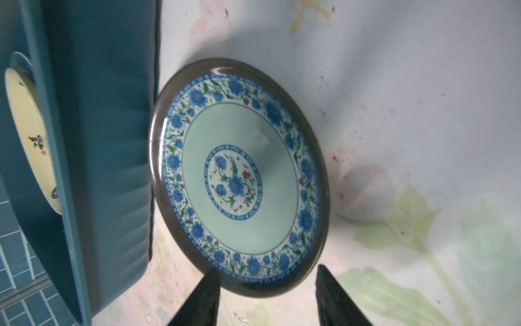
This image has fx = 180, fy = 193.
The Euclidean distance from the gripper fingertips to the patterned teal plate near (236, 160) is 71mm.
